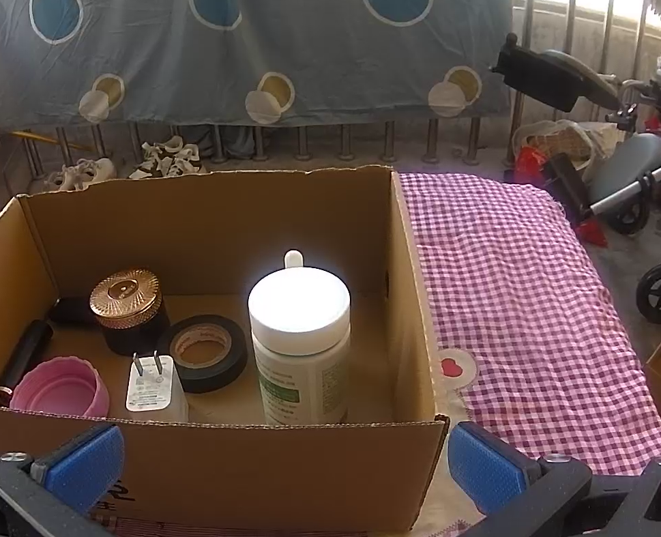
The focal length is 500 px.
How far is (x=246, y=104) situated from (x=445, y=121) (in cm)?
64.9

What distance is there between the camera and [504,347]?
370mm

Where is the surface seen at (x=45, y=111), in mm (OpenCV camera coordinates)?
(-956, -555, 1485)

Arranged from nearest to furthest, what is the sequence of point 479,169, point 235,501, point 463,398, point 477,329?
point 235,501 → point 463,398 → point 477,329 → point 479,169

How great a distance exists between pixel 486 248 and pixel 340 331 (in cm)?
26.4

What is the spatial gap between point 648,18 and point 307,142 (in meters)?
1.302

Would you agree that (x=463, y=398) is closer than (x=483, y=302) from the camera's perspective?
Yes

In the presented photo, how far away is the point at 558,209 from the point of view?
0.523m

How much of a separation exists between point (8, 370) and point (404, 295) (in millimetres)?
291

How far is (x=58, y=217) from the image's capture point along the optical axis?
37.0cm

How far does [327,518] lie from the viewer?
9.39 inches

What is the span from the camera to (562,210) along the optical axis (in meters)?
0.522

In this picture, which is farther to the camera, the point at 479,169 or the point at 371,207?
the point at 479,169

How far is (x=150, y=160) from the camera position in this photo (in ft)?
5.006

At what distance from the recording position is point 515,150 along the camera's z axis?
1.623 meters

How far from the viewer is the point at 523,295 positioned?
16.38 inches

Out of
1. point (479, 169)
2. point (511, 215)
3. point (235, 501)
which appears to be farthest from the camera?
point (479, 169)

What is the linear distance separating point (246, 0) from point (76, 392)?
1.338 meters

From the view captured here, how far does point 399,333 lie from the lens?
0.305 meters

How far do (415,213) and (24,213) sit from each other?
36.7cm

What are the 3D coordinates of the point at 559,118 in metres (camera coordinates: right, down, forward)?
(0.790, -0.522, 1.578)

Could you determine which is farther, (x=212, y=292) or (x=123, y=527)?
(x=212, y=292)

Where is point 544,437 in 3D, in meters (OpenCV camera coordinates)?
(0.143, 0.109, 0.303)
